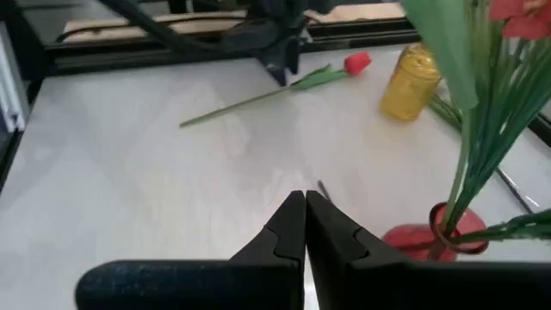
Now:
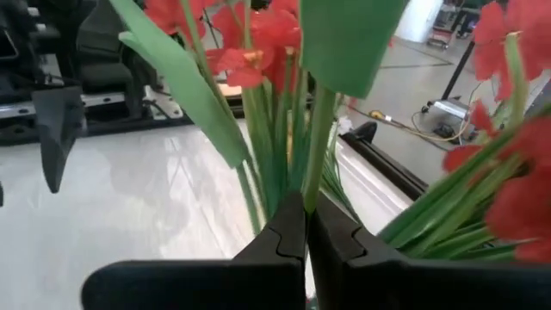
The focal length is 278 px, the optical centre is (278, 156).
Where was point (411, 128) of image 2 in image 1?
hidden
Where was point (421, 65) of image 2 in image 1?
out of view
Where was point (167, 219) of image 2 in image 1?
[312, 142]
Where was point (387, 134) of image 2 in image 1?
hidden
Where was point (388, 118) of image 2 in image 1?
hidden
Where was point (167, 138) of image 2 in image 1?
[296, 64]
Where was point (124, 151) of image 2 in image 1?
[261, 75]
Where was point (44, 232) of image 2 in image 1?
[220, 143]
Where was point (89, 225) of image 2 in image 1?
[251, 141]
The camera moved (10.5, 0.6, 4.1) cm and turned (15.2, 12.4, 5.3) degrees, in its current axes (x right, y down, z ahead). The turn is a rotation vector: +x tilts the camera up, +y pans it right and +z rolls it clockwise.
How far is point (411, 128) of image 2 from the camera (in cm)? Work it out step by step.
Match in image 1: hidden, so can't triangulate
Depth ≈ 266.3 cm
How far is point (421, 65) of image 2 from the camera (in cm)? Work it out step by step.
Match in image 1: out of view, so can't triangulate
Depth ≈ 399.8 cm
